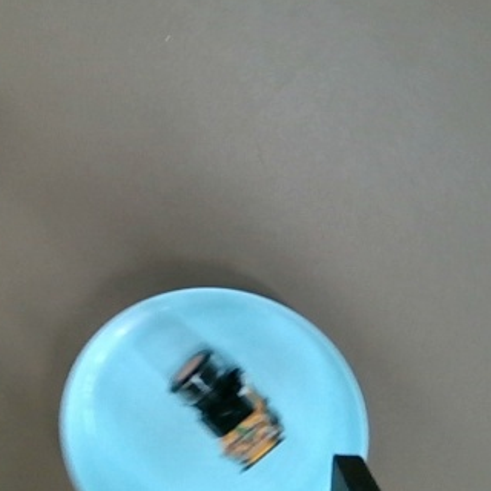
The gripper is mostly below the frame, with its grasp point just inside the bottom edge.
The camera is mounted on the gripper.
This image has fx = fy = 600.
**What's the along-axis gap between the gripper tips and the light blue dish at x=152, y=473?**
213 millimeters ahead.

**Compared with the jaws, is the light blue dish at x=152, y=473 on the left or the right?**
That's left.

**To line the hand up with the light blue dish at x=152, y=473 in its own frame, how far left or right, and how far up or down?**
It's 19 millimeters to the left and 110 millimeters down in the gripper's frame.

